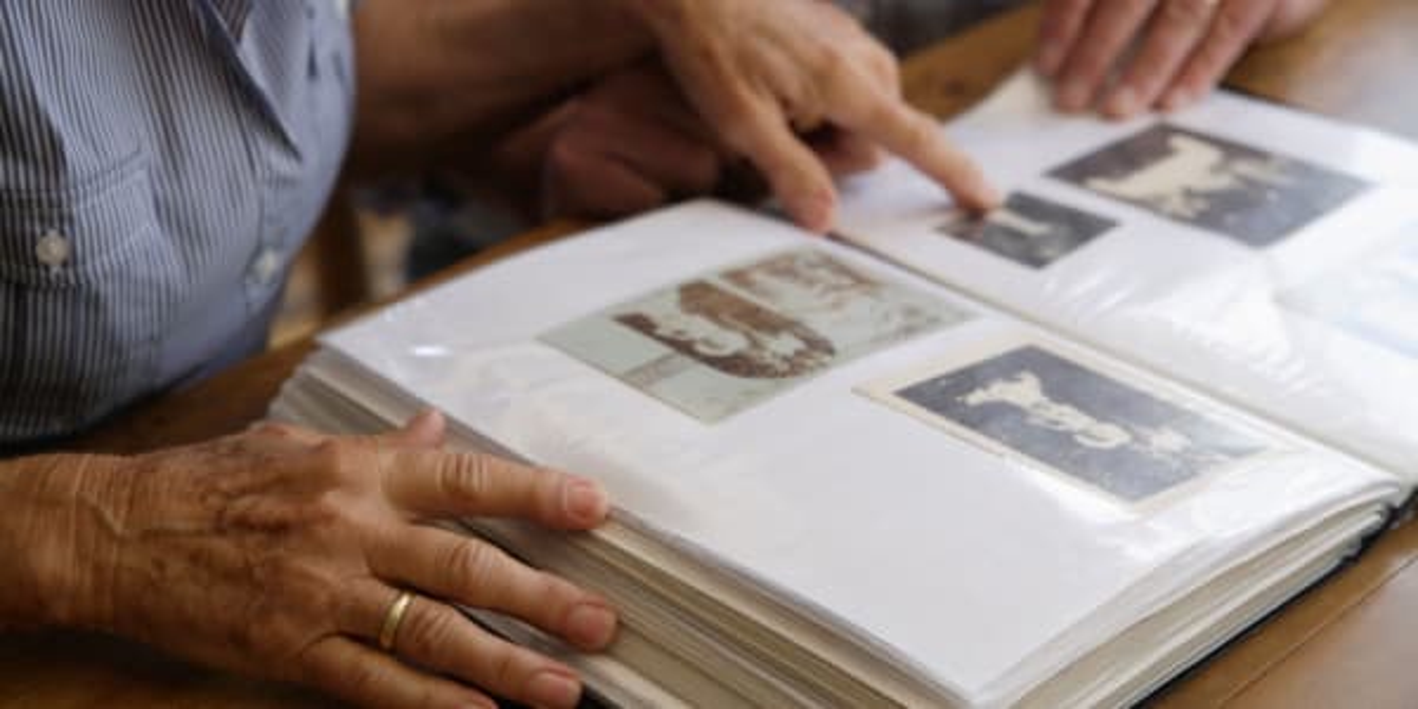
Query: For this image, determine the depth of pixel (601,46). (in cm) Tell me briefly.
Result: 101.1 centimeters.
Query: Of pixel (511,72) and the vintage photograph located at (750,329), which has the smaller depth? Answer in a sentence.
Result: The vintage photograph located at (750,329) is closest.
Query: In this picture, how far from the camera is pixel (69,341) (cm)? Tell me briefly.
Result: 82.1 centimeters, roughly.
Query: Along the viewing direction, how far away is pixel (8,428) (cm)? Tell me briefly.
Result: Around 83.2 centimeters.
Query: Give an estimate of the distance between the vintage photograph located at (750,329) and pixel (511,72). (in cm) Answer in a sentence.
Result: I get 29.1 centimeters.
